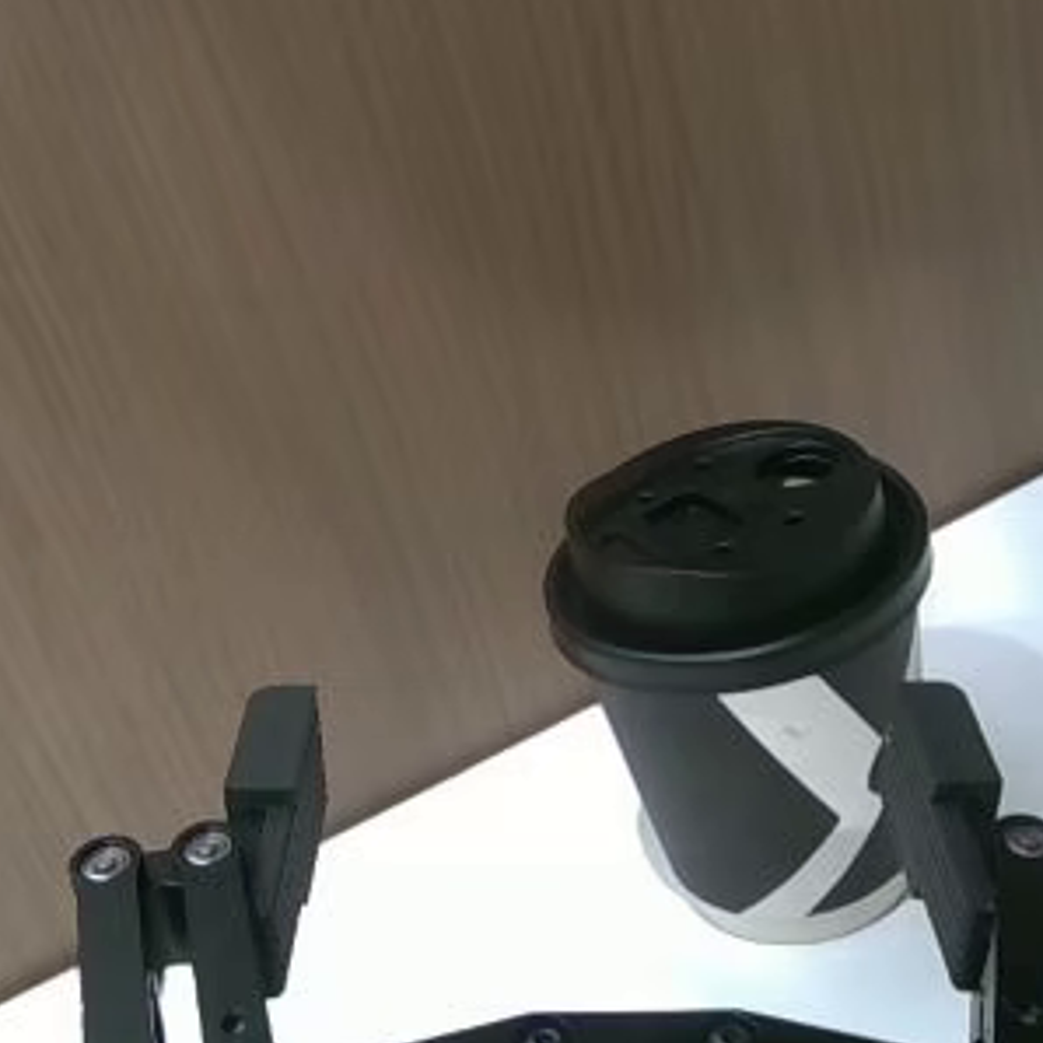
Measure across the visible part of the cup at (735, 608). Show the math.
Physical size ≈ 12.2 cm
Edges: (711, 923), (750, 424)
Size in pixels = √((750 − 711)² + (923 − 424)²) = 501 px
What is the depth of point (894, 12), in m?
0.41
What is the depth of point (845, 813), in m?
0.31
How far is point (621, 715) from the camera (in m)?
0.30
